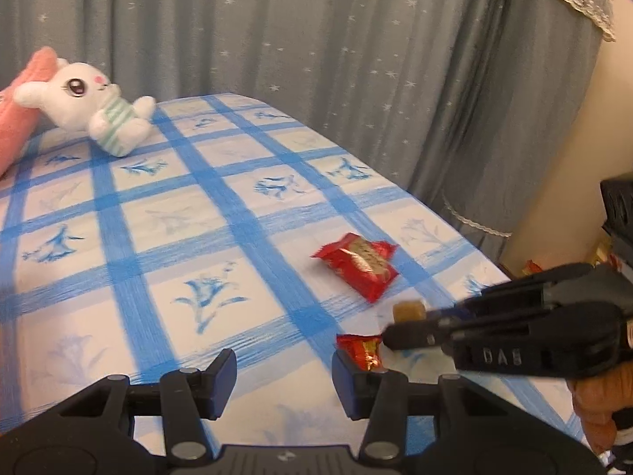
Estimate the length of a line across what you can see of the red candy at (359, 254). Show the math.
Physical span ≈ 5.5 cm
Edges: (340, 239), (392, 280)
Span in pixels = √((392 − 340)² + (280 − 239)²) = 66 px
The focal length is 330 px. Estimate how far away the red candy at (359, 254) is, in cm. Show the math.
Distance = focal length × physical span ÷ span in pixels = 330 × 5.5 ÷ 66 = 27.5 cm
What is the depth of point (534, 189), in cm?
98.0
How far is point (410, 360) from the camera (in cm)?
22.8
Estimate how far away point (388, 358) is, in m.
0.227
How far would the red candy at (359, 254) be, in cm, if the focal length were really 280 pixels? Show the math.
Distance = focal length × physical span ÷ span in pixels = 280 × 5.5 ÷ 66 = 23.3 cm
